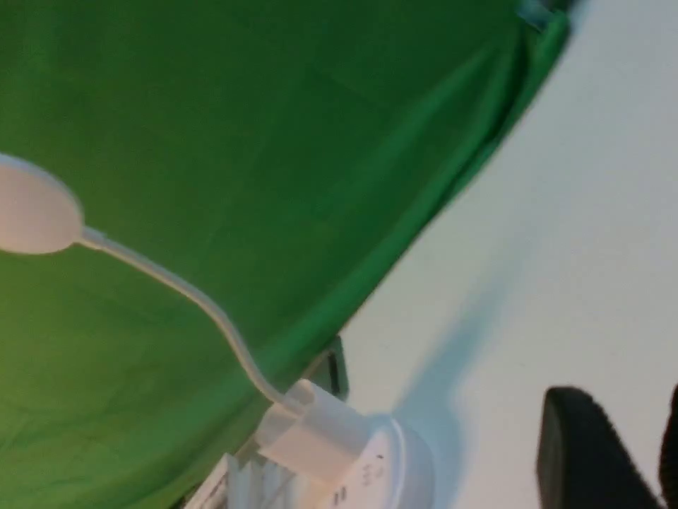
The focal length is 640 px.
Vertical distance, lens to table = 259mm
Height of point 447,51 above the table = 87mm
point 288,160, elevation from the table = 152mm
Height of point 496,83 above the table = 33mm
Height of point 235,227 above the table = 157mm
